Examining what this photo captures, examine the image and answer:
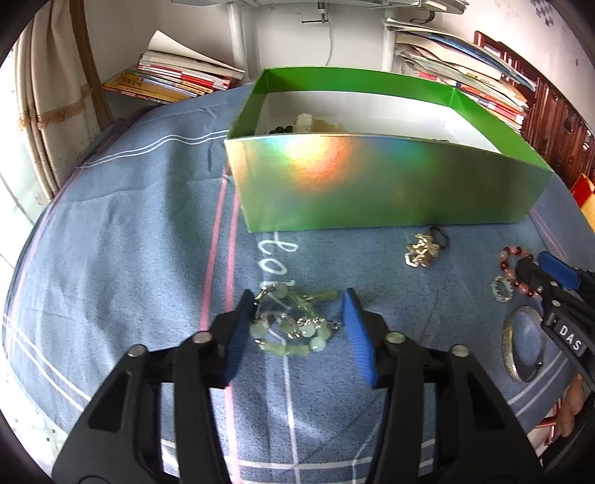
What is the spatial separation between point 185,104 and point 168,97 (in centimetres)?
6.3

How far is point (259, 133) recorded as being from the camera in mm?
192

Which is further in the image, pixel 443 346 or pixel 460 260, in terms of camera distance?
pixel 460 260

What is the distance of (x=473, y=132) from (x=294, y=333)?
0.32 m

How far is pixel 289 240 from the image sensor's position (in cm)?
15.6

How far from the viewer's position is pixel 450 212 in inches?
5.66

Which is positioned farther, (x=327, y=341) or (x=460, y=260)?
(x=460, y=260)

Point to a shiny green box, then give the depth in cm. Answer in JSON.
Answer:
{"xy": [372, 178], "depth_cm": 12.1}

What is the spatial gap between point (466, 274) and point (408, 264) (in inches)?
1.97

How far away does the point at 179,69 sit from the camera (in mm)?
316

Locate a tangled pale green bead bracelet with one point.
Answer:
[293, 324]

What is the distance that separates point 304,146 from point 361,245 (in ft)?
0.26

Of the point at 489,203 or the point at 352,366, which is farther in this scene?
the point at 489,203

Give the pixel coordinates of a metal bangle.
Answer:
(522,346)

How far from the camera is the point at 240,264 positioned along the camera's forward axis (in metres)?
0.14

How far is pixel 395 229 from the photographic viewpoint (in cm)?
15.9

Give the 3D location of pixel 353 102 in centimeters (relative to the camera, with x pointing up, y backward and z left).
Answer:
(17.7, -26.1, -7.5)

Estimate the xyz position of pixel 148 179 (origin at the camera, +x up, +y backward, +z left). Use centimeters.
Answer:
(6.4, -21.2, 16.6)

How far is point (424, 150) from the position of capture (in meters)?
0.10

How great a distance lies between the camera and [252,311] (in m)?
0.12
